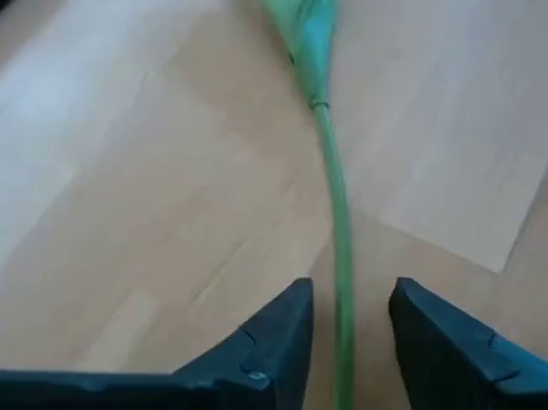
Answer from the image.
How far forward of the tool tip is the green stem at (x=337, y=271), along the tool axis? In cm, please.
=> It's 1.0 centimetres.
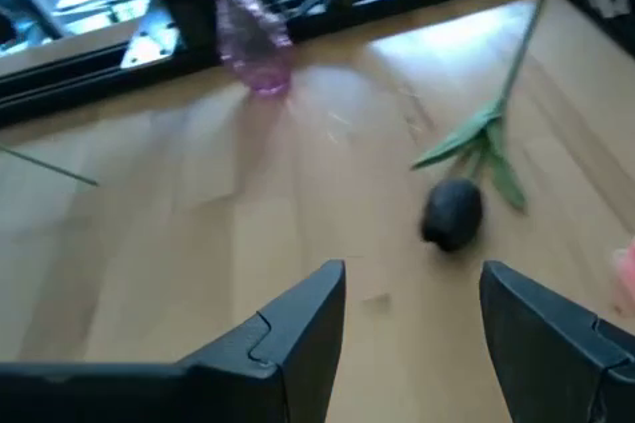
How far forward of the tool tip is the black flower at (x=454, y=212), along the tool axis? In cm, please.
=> It's 12.8 centimetres.
